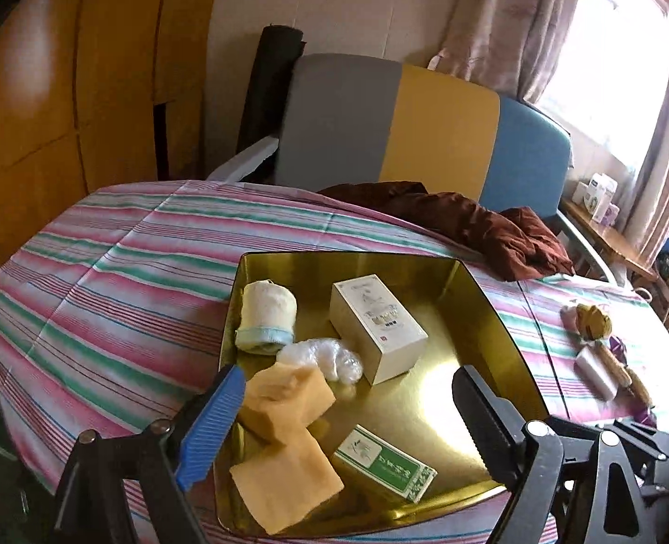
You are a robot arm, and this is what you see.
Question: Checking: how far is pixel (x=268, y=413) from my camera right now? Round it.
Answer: 6 in or so.

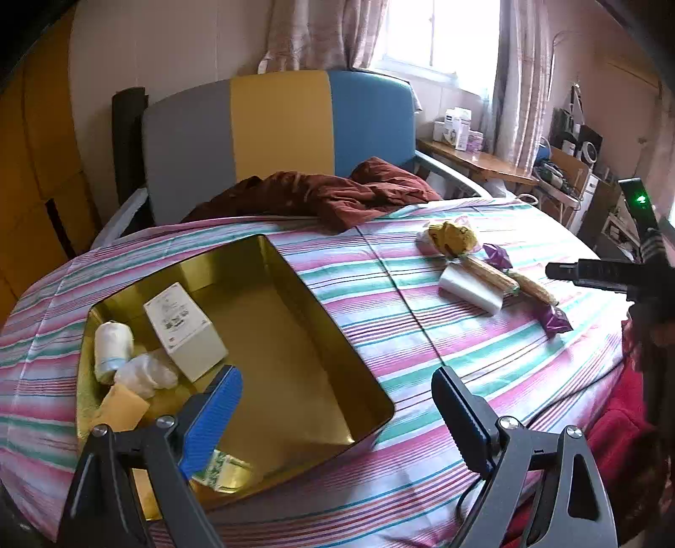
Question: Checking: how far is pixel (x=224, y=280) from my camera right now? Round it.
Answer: 13 in or so.

